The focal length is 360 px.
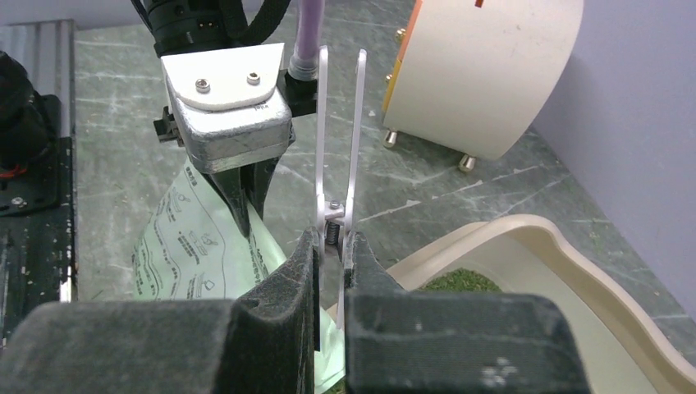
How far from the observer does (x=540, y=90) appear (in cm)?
38.3

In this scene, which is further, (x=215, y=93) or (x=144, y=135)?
(x=144, y=135)

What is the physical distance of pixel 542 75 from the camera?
0.376 m

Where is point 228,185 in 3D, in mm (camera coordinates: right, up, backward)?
(-85, 6, -239)

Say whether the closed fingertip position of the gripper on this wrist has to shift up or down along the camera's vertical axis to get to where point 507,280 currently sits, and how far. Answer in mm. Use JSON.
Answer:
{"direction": "down", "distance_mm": 86}

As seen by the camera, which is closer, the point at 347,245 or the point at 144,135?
the point at 347,245

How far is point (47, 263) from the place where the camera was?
0.402 meters

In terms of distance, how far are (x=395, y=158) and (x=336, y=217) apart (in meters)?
0.424

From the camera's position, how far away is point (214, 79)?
0.139 m

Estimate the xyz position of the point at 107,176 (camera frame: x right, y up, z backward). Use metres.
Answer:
(-0.330, 0.025, -0.473)

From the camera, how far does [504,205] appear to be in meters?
0.531

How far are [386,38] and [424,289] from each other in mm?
517

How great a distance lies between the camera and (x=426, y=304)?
3.4cm

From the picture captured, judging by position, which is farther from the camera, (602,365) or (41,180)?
(41,180)

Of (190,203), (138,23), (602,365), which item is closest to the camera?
(190,203)

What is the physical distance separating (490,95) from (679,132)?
0.253m

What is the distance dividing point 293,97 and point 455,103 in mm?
313

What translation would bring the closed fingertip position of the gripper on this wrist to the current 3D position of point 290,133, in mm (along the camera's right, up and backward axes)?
(-22, 45, -4)

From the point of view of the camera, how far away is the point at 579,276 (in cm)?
33.4

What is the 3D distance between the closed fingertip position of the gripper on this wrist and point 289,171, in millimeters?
379

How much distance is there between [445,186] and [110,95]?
0.534 meters

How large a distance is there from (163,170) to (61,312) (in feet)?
1.685

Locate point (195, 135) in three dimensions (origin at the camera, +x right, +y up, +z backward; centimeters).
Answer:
(-5.8, 2.2, -13.0)

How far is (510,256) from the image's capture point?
1.303 ft

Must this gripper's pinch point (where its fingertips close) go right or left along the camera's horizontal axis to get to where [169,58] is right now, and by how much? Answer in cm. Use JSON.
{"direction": "left", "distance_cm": 6.8}

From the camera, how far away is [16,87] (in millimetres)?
393

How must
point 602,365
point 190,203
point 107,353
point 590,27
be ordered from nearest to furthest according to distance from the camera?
point 107,353 < point 190,203 < point 602,365 < point 590,27
